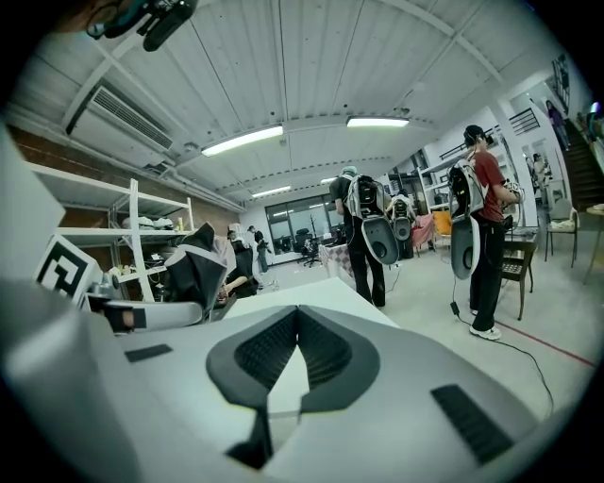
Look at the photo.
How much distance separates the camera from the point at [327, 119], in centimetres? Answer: approx. 192.7 centimetres
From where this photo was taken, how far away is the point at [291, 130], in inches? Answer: approx. 75.7 inches
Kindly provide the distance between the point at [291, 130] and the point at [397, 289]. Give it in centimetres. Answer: approx. 285.5 centimetres
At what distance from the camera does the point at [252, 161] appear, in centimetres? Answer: approx. 289.4 centimetres
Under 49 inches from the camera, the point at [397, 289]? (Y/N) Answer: N
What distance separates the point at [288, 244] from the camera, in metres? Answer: approx. 4.632 metres
